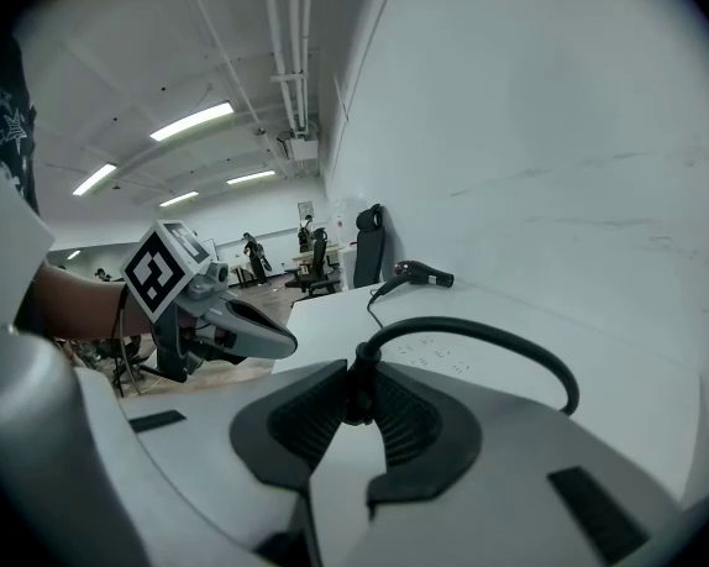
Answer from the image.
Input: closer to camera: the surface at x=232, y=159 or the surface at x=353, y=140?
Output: the surface at x=353, y=140
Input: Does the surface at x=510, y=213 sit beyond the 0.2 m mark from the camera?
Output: yes
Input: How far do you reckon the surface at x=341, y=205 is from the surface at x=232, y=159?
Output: 3.88 m
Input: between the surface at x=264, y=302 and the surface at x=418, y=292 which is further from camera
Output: the surface at x=264, y=302
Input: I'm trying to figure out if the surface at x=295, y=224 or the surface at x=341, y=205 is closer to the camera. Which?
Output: the surface at x=341, y=205
